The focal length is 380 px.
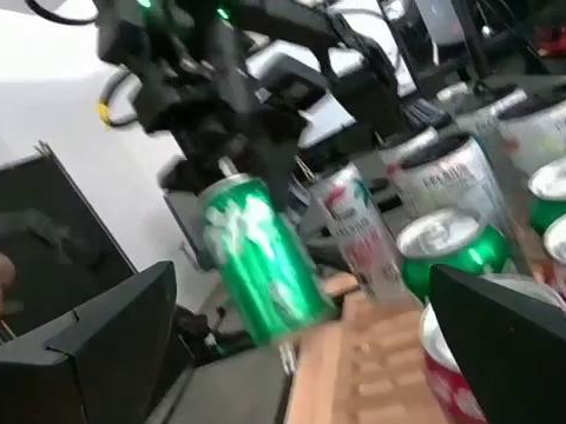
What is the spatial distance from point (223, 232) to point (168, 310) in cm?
16.7

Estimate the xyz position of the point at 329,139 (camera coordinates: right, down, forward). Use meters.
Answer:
(0.424, -0.663, 3.508)

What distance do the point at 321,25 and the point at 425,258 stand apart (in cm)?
36.2

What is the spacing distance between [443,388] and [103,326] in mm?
135

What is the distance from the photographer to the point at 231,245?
0.855 feet

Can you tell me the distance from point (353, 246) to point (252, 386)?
1.467ft

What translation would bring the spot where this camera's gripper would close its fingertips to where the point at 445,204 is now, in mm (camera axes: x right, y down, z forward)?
(103, -24, 157)

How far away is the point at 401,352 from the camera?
1.124 feet

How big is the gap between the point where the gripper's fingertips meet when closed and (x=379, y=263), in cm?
30.2

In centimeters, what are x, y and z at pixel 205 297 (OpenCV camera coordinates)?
(-74.6, 82.4, 367.3)

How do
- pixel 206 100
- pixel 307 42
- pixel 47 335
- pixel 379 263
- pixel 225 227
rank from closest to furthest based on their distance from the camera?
1. pixel 47 335
2. pixel 225 227
3. pixel 206 100
4. pixel 379 263
5. pixel 307 42

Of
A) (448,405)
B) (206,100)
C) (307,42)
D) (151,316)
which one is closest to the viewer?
(151,316)

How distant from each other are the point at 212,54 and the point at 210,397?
0.67 m

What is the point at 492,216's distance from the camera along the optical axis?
0.872ft

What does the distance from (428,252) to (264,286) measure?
10.6 cm

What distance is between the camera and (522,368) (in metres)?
0.07

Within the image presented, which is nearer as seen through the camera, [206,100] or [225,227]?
[225,227]

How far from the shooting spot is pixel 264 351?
0.80 m

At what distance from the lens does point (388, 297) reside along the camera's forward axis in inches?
16.08

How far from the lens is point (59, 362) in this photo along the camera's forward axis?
5.6 cm

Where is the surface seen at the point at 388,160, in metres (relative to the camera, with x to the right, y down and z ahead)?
(0.098, -0.048, 0.359)

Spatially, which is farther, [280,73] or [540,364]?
[280,73]

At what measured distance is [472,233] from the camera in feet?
0.72

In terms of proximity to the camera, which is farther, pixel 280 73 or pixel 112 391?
pixel 280 73

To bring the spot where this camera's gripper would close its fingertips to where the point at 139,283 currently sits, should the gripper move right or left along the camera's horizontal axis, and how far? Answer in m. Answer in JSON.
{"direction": "left", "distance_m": 0.042}

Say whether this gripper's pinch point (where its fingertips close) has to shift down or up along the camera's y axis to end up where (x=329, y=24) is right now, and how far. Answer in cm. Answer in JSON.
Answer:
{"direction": "up", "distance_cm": 26.2}

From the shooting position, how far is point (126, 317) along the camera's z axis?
75mm
